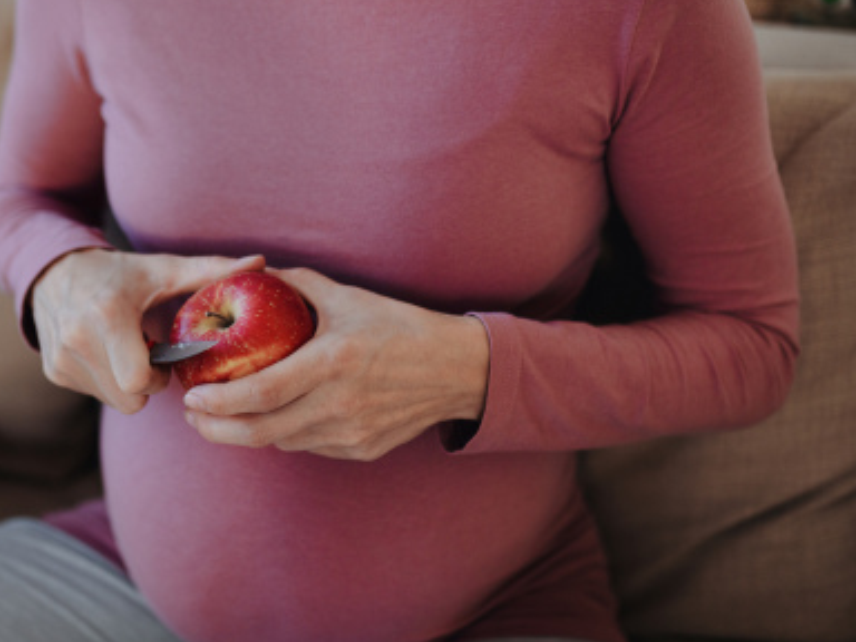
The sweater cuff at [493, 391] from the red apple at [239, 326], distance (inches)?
Best guess: 5.7 in.
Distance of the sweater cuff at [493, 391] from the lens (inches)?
Estimated at 24.1 in.
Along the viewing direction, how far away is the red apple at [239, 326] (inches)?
Around 23.1 in.
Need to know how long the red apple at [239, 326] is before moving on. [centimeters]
Best guess, 7.6 cm.
